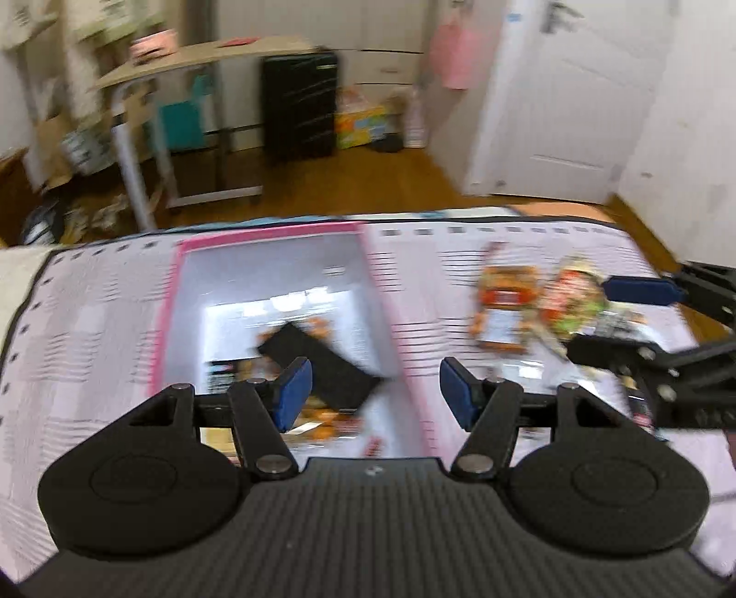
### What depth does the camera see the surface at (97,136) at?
Roughly 0.97 m from the viewpoint.

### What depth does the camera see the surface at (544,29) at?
Roughly 0.88 m from the viewpoint.

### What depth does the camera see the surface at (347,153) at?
Roughly 1.57 m from the viewpoint.

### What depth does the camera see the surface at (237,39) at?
Roughly 0.78 m from the viewpoint.

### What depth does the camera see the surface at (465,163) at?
Roughly 1.37 m from the viewpoint.

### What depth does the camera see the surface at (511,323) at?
Roughly 0.37 m from the viewpoint.

